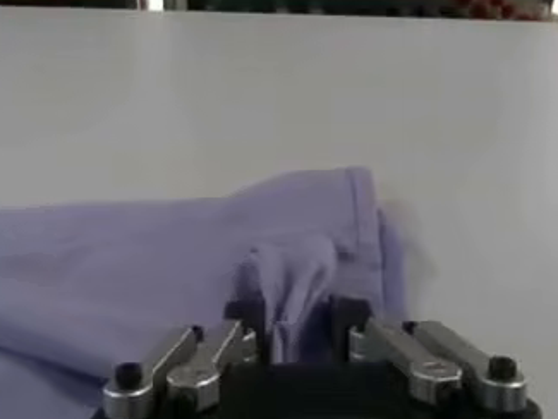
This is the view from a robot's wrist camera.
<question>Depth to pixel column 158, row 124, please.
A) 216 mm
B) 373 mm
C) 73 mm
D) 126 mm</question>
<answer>B) 373 mm</answer>
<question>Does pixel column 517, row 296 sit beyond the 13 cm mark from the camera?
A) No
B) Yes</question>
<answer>B) Yes</answer>
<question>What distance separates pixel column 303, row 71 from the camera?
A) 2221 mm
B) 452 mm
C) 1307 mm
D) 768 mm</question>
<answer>B) 452 mm</answer>
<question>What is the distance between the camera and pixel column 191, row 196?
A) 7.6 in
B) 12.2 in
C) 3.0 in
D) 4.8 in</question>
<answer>B) 12.2 in</answer>
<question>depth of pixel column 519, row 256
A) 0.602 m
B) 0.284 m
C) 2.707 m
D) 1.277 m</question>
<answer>B) 0.284 m</answer>
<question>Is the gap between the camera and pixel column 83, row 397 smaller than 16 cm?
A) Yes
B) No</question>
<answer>B) No</answer>
